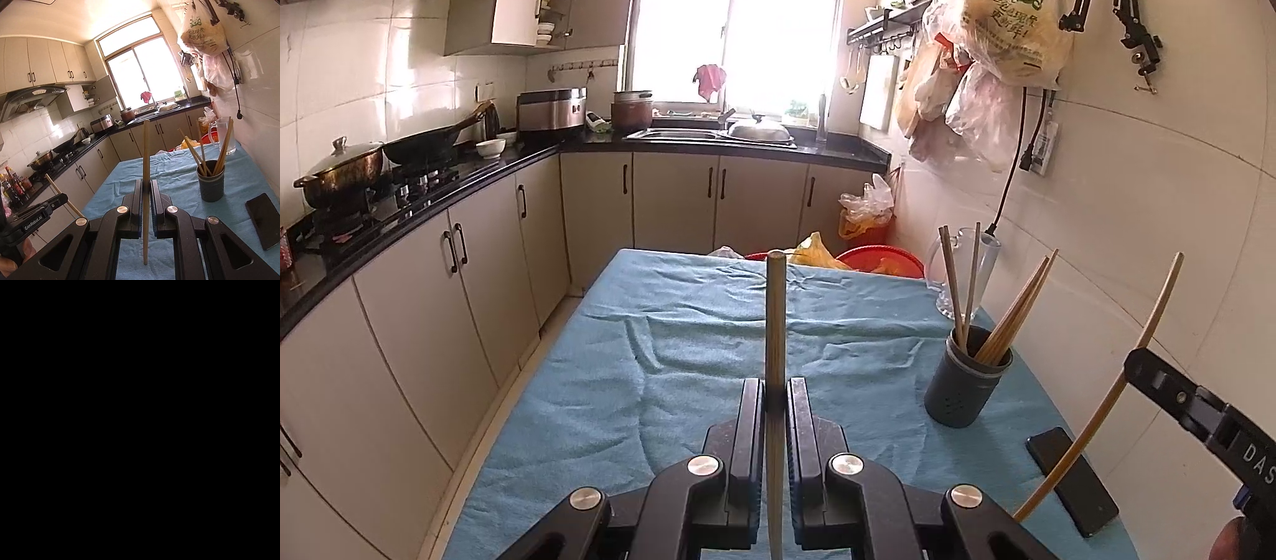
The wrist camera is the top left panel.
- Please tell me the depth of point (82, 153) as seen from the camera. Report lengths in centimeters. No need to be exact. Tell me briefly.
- The distance between the lens and point (82, 153) is 133 centimeters.
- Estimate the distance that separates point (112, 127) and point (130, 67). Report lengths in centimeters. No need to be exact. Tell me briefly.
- The segment joining point (112, 127) and point (130, 67) has a length of 110 centimeters.
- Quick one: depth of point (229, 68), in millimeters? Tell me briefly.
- The z-distance from the camera to point (229, 68) is 519 millimeters.
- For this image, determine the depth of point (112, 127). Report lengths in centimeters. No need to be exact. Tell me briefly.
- Point (112, 127) appears at a camera distance of 211 centimeters.
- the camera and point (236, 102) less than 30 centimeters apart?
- nope
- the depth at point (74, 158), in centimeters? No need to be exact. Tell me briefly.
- Point (74, 158) appears at a camera distance of 120 centimeters.
